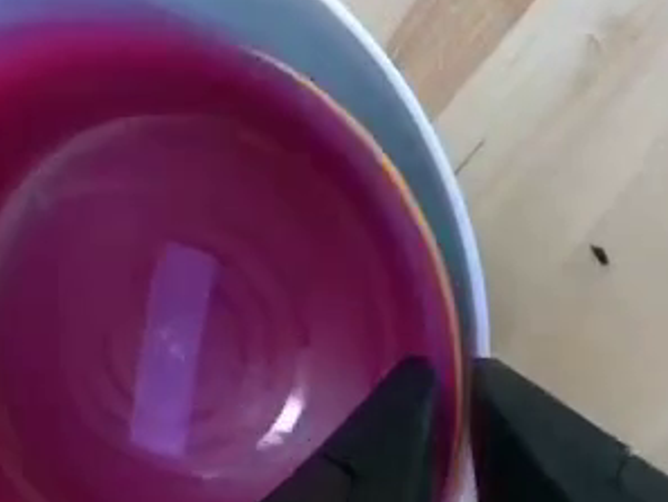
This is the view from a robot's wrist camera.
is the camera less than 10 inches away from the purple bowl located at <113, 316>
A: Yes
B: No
A
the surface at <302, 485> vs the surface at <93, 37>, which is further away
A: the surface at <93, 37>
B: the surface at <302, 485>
A
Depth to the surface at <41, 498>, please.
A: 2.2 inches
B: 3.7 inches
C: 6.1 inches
C
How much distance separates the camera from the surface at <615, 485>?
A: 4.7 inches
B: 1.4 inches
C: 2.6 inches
C
